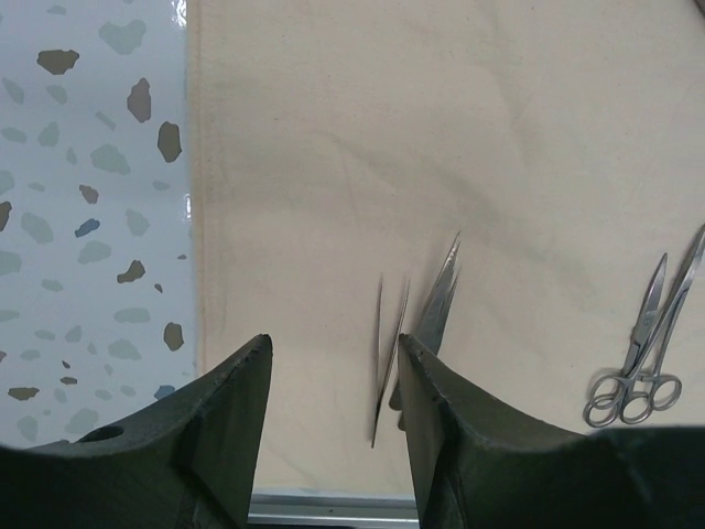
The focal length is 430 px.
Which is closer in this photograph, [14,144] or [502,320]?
[14,144]

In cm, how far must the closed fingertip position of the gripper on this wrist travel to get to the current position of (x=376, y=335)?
12.9

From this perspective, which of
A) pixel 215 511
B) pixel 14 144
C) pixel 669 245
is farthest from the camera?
pixel 669 245

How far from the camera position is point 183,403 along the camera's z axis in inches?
3.40

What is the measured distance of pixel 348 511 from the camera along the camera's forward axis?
13.16 inches

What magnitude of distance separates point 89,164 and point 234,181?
0.075m

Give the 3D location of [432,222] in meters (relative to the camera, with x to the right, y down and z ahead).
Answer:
(0.042, -0.027, 0.248)

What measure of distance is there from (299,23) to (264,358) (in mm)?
165

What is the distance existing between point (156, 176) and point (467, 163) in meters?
0.169

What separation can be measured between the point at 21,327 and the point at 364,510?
271mm

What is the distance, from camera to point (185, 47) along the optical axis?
0.207m

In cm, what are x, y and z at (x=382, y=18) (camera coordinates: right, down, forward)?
(1.1, -12.2, 20.7)

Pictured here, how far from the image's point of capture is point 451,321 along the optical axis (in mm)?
274

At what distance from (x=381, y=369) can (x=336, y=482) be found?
0.106 metres

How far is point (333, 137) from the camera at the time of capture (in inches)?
8.95

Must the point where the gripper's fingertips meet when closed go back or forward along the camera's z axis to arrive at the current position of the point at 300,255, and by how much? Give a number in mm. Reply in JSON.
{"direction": "forward", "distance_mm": 103}

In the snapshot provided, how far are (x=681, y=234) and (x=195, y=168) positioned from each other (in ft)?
0.949

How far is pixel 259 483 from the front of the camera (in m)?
0.317

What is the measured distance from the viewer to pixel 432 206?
245 mm

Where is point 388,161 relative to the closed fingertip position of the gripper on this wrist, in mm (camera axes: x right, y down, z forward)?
(24, -82, 85)

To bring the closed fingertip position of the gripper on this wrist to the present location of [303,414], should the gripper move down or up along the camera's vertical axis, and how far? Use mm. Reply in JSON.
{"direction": "down", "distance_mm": 77}

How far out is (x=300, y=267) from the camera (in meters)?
0.254

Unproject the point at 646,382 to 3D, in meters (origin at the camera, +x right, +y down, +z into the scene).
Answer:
(0.206, 0.083, 0.305)

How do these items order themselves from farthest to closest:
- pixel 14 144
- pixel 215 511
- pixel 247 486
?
pixel 14 144
pixel 247 486
pixel 215 511

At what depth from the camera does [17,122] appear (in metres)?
0.215

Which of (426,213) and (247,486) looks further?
(426,213)
